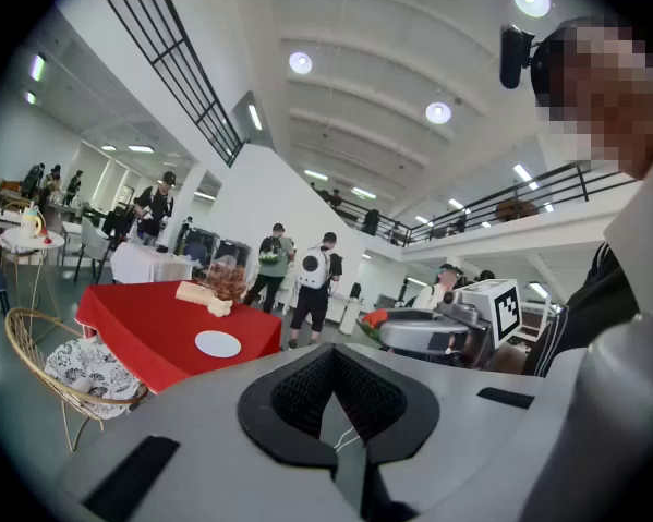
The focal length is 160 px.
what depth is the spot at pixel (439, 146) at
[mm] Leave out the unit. 3751
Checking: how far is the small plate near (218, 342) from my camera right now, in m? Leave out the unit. 0.476
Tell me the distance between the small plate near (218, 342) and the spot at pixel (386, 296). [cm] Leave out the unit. 542.2
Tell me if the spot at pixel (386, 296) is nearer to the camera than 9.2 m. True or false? True.
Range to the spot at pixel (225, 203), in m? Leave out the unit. 3.416
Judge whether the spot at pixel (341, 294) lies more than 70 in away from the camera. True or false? True.
